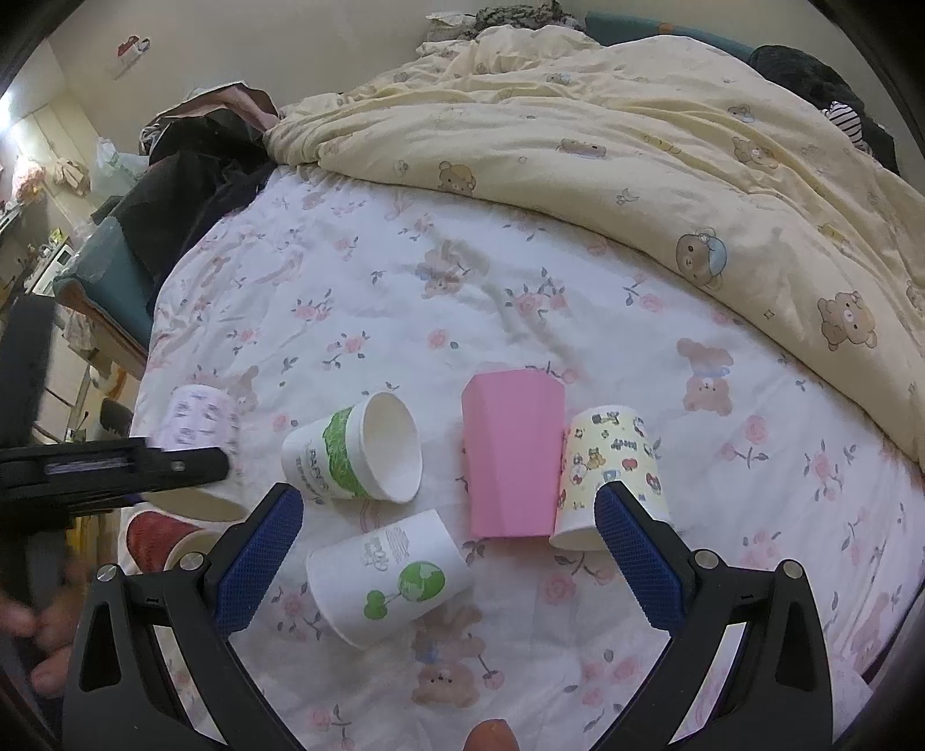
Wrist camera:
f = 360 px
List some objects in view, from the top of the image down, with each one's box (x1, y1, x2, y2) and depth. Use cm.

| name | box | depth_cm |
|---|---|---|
| pink plastic cup | [462, 369, 565, 537] | 19.8 |
| white paper cup | [281, 392, 423, 503] | 20.1 |
| white paper cup | [550, 405, 671, 551] | 17.3 |
| white paper cup | [306, 510, 472, 649] | 15.9 |
| white paper cup | [164, 530, 221, 571] | 19.6 |

